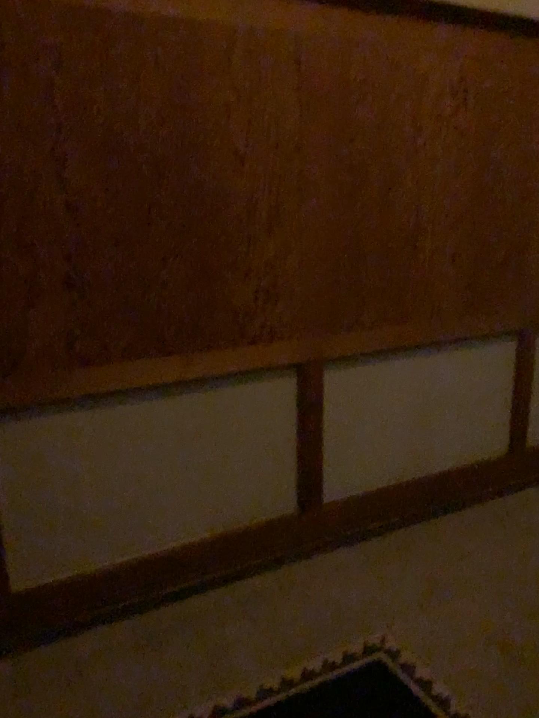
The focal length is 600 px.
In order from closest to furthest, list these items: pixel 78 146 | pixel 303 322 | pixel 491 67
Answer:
pixel 78 146
pixel 303 322
pixel 491 67

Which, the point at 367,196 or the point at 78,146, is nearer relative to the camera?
the point at 78,146

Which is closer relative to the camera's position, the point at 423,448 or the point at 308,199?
the point at 308,199

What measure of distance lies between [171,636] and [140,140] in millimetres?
1696

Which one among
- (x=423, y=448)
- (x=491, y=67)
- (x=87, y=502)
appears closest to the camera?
(x=87, y=502)

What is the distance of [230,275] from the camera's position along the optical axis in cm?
220

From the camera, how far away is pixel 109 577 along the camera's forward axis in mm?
2227

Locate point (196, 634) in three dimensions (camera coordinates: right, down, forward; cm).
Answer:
(-25, 100, 211)

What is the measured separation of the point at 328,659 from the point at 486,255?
1.84 m

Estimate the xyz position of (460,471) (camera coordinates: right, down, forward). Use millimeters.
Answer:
(962, 602, 3000)

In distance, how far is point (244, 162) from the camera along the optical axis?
6.97 feet

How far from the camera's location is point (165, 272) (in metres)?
2.08

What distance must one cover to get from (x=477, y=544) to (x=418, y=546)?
26 cm

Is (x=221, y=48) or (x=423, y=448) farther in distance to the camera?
(x=423, y=448)

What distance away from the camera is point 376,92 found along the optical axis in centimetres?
231

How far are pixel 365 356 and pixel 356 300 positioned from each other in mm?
258

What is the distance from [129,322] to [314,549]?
130 centimetres

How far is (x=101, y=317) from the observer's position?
79.1 inches

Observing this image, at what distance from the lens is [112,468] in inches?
85.5

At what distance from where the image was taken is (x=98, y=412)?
82.7 inches

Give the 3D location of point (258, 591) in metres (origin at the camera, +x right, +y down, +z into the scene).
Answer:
(-0.04, 0.94, 2.33)

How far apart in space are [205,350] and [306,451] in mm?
661

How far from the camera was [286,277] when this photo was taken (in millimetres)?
2309
